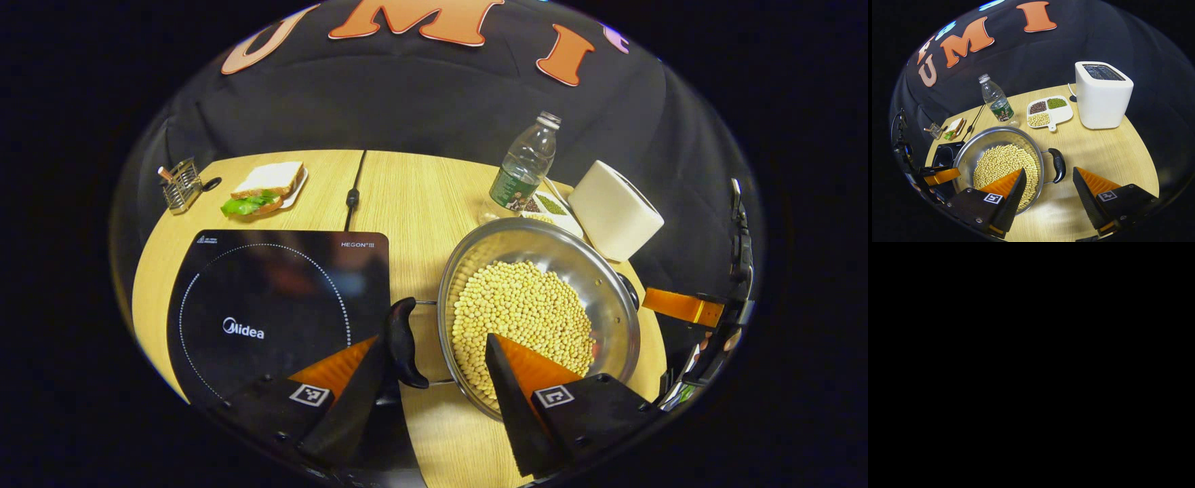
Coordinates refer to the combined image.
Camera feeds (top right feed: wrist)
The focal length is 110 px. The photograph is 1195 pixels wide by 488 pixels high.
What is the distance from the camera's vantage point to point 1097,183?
0.080 m

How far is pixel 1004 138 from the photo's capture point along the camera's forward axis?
29.4 cm

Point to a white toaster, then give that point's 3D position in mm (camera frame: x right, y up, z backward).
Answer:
[1101, 94], at (140, 68, -194)

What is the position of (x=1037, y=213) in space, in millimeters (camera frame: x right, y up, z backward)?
(2, -218, -152)

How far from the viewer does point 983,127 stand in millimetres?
452

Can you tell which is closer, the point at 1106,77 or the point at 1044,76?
the point at 1106,77

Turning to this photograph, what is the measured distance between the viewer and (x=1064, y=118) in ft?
1.086

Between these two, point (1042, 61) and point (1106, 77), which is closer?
point (1106, 77)

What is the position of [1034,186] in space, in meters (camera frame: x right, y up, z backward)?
(0.000, -0.154, -0.194)

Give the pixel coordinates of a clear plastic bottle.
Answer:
[996, 100]

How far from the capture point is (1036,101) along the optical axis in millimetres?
447

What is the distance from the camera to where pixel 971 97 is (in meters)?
0.642

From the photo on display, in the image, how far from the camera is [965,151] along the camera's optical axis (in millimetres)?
270

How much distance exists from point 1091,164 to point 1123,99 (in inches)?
7.23

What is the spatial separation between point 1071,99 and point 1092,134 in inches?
7.85

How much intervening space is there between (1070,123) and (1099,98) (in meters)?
0.138

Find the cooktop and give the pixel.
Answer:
(945, 154)

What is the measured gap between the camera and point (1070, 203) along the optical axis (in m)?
0.153

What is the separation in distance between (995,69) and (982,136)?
1.404 ft

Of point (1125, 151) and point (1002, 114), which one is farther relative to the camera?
point (1002, 114)
